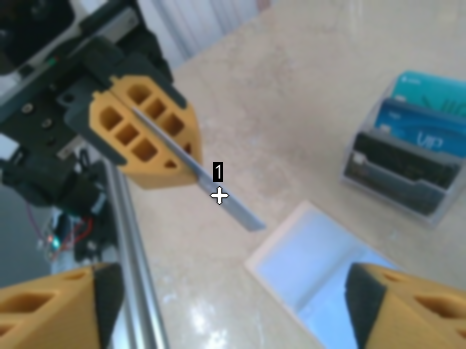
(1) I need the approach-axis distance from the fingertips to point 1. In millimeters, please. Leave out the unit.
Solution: 65
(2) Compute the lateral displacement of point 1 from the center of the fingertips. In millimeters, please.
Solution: left 8
